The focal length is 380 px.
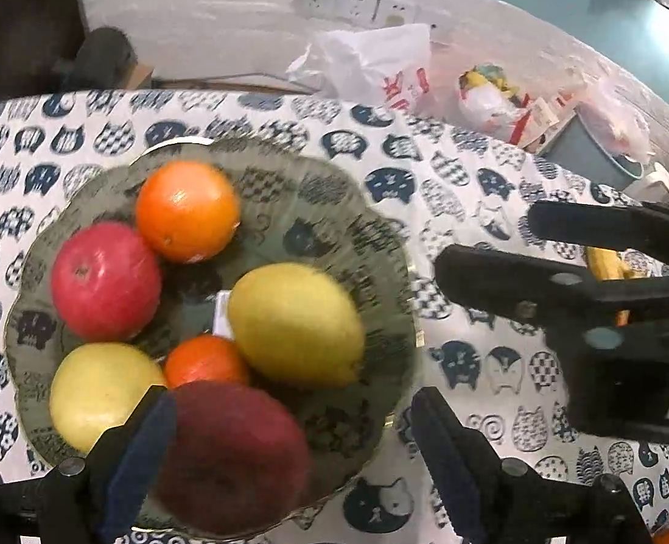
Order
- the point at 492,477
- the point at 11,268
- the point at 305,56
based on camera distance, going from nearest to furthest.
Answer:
the point at 492,477, the point at 11,268, the point at 305,56

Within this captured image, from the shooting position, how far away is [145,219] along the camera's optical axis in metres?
0.201

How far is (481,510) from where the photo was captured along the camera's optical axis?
0.207 feet

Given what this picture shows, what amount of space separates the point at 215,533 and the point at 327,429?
101 millimetres

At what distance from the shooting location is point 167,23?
0.649m

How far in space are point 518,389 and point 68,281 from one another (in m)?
0.308

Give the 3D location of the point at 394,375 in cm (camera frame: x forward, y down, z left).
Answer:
(18.3, 5.2, -3.1)

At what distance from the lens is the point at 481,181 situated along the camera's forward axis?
0.328 meters

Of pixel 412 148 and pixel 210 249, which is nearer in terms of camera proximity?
pixel 210 249

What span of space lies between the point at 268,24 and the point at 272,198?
25.29 inches

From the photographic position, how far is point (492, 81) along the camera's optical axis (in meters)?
0.686

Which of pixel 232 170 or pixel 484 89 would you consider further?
pixel 484 89

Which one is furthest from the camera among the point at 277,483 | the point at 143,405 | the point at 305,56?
the point at 305,56

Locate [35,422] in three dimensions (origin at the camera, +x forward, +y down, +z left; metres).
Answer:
(0.141, 0.080, 0.159)

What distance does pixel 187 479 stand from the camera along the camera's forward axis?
11.2 centimetres

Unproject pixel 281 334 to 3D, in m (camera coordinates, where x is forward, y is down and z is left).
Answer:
(0.173, 0.030, 0.025)

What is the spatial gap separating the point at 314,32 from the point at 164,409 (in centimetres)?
83.3

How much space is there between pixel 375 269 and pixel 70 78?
0.725 meters

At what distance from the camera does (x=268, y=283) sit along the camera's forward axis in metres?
0.184

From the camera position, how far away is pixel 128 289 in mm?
180

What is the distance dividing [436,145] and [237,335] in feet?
0.823

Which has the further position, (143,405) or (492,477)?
(143,405)

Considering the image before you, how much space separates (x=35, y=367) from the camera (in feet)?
0.557
